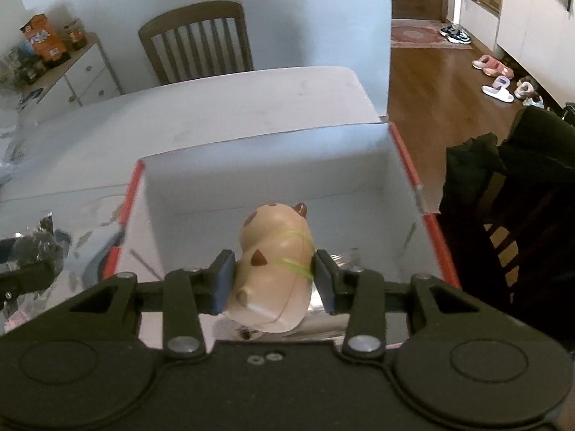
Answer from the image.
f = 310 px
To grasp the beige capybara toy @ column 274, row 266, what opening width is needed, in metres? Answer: 0.032 m.
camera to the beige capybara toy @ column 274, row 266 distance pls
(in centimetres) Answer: 12.5 cm.
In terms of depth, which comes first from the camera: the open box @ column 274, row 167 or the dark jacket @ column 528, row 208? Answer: The open box.
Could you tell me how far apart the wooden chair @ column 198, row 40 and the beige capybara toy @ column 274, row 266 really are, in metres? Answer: 1.266 m.
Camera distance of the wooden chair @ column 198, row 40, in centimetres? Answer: 116.2 cm.
